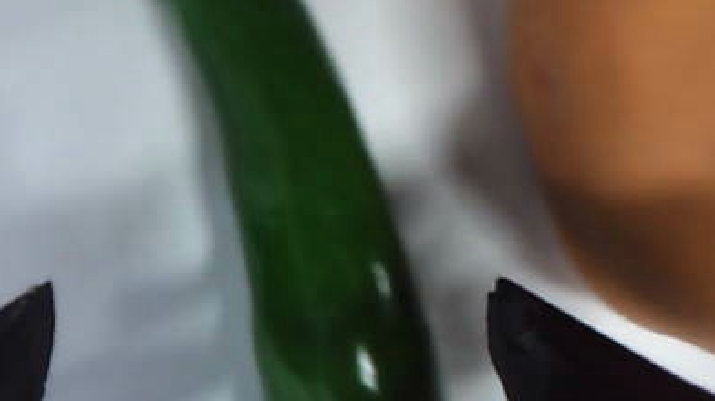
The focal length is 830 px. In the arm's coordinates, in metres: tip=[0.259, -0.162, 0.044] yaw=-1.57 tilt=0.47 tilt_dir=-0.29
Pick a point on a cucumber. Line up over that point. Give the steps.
Cucumber: at (296, 234)
Where the gripper would land: (272, 310)
Gap right in the picture ≈ 0.003 m
Gap up in the picture ≈ 0.012 m
Picture right, in the arm's axes = (cos(yaw), sin(yaw)) = (cos(-1.57), sin(-1.57)) = (0.001, -1.000)
Picture up, in the arm's axes = (-sin(yaw), cos(yaw)) = (1.000, 0.001)
Move = gap right · picture right + gap up · picture up = 0.003 · (0.001, -1.000) + 0.012 · (1.000, 0.001) = (0.012, -0.003) m
Goal = tip + move = (0.259, -0.162) + (0.012, -0.003) = (0.271, -0.165) m
Distance to move = √(0.012² + (-0.003)²) = 0.012 m
Lined up already (within 0.02 m)? 0.012 < 0.02, so yes
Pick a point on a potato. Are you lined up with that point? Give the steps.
Potato: at (688, 61)
Where the gripper would land: (272, 310)
Gap right in the picture ≈ 0.052 m
Gap up in the picture ≈ 0.035 m
Picture right, in the arm's axes = (cos(yaw), sin(yaw)) = (cos(-1.57), sin(-1.57)) = (0.001, -1.000)
Picture up, in the arm's axes = (-sin(yaw), cos(yaw)) = (1.000, 0.001)
Move = gap right · picture right + gap up · picture up = 0.052 · (0.001, -1.000) + 0.035 · (1.000, 0.001) = (0.035, -0.052) m
Goal = tip + move = (0.259, -0.162) + (0.035, -0.052) = (0.294, -0.214) m
Distance to move = √(0.035² + (-0.052)²) = 0.063 m
Lined up (within 0.02 m)? 0.063 ≥ 0.02, so no
